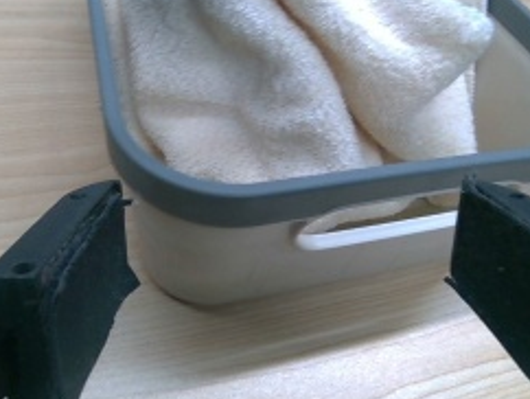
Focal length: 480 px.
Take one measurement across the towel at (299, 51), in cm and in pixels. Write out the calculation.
True size ~ 14.4 cm
Opposite edges: (125, 51), (485, 51)
Apparent size = 485 - 125 = 360 px
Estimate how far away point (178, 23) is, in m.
0.182
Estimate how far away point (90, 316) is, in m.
0.081
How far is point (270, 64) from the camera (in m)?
0.165
